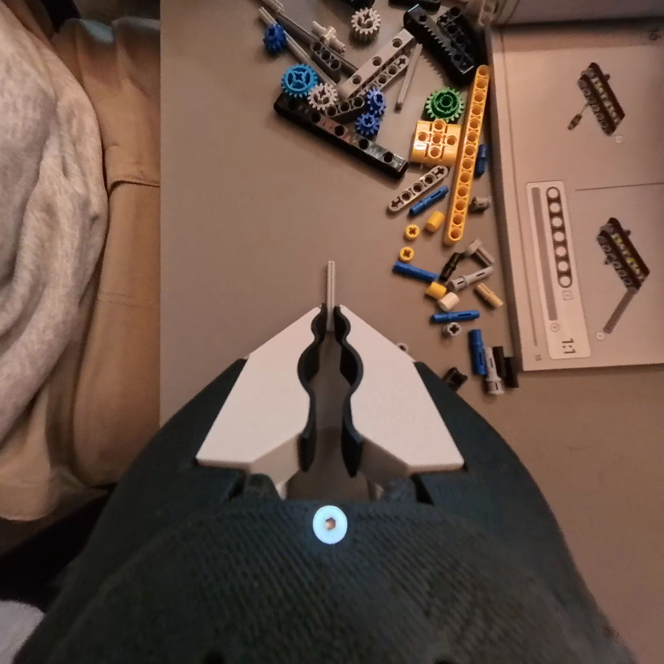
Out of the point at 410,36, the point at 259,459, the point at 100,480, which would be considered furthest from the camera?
the point at 100,480

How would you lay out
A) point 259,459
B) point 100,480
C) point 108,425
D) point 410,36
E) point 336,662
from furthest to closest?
1. point 100,480
2. point 108,425
3. point 410,36
4. point 259,459
5. point 336,662

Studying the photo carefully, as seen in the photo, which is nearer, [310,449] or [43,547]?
[310,449]

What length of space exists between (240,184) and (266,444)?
15.7 centimetres

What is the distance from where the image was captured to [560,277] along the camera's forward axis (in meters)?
0.147

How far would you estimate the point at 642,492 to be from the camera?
139 millimetres

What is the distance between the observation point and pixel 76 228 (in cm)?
16.5

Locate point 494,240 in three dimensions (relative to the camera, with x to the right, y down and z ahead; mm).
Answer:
(91, -51, 156)

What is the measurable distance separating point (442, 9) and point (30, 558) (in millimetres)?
522

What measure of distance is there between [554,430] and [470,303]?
0.078 meters

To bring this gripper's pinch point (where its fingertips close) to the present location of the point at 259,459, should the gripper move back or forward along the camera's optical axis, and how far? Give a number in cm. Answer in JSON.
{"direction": "back", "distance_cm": 8.8}

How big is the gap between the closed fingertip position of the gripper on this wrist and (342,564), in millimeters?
120

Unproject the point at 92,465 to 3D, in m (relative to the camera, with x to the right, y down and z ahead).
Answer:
(-0.189, 0.105, 0.220)

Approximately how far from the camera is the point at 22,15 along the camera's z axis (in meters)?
0.213

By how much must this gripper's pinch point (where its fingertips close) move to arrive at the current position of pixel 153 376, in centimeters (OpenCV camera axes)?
(-12.9, 4.6, 4.7)

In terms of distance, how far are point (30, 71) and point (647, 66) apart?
1.138 ft

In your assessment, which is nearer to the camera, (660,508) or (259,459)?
(259,459)

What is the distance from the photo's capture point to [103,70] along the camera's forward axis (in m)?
0.217

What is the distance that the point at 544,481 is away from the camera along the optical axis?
5.61 inches

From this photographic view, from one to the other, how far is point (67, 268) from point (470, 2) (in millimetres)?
284

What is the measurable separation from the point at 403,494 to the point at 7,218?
231 mm

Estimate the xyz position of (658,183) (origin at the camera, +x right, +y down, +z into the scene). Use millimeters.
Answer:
(175, -80, 149)

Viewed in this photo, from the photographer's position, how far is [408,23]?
167 mm

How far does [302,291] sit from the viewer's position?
0.521 feet

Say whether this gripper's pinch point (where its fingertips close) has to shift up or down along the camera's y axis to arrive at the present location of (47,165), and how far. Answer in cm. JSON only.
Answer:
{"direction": "up", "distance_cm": 8.2}

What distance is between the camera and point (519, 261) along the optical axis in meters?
0.149

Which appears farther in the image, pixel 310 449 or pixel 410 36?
pixel 410 36
